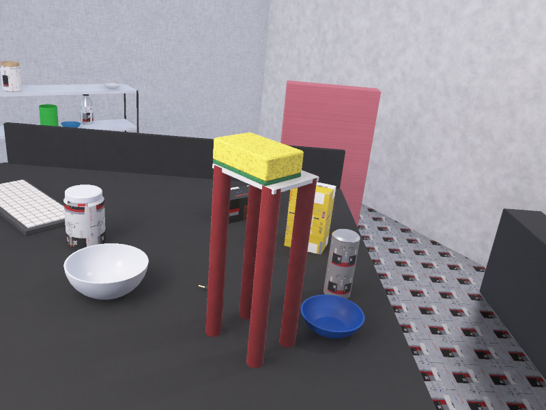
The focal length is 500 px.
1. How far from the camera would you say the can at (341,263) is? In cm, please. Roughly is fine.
It's 94 cm away.
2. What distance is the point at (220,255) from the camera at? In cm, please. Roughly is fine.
Looks like 78 cm.
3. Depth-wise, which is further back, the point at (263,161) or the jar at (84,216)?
Looks like the jar at (84,216).
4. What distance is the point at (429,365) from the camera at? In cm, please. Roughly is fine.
227 cm, roughly.
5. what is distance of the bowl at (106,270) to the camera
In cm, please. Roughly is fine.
98 cm, roughly.
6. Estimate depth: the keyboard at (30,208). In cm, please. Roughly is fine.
About 120 cm.
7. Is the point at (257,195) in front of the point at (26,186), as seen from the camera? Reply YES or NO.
YES
